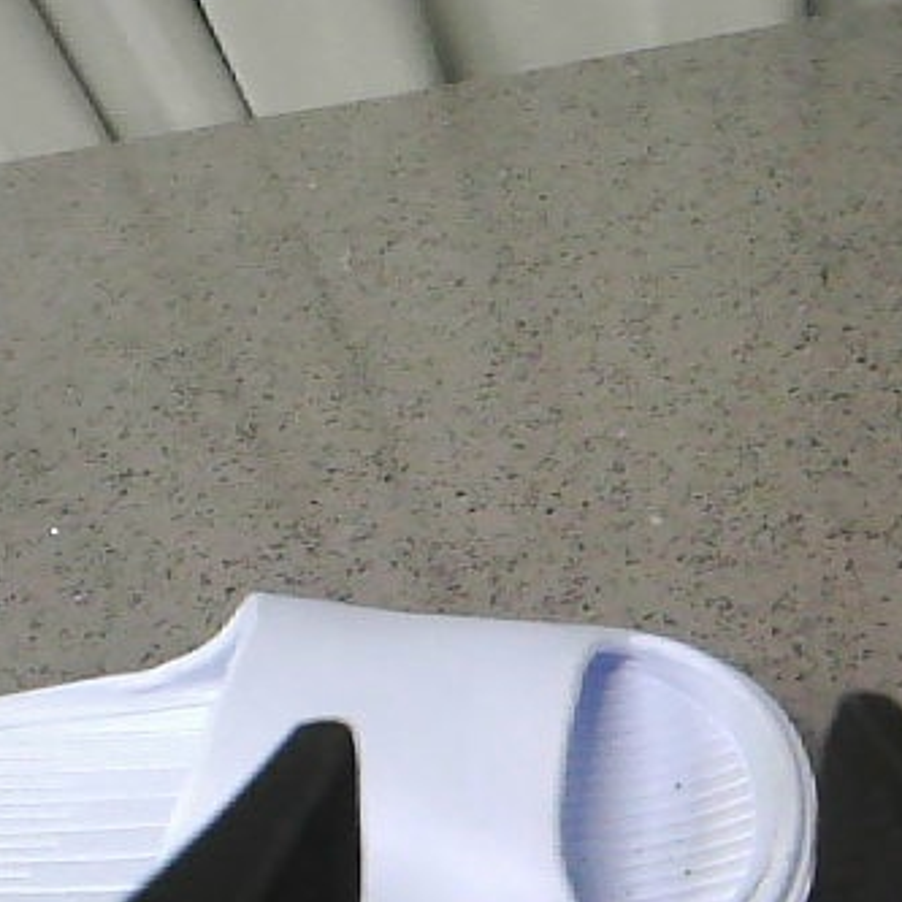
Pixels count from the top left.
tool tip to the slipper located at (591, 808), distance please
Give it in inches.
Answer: 6.7
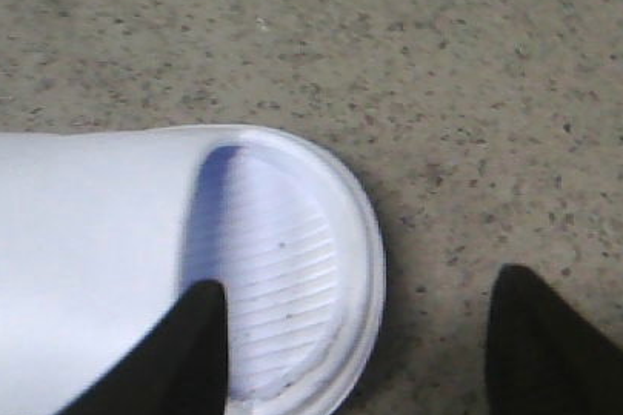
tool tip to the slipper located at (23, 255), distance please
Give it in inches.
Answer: 4.4
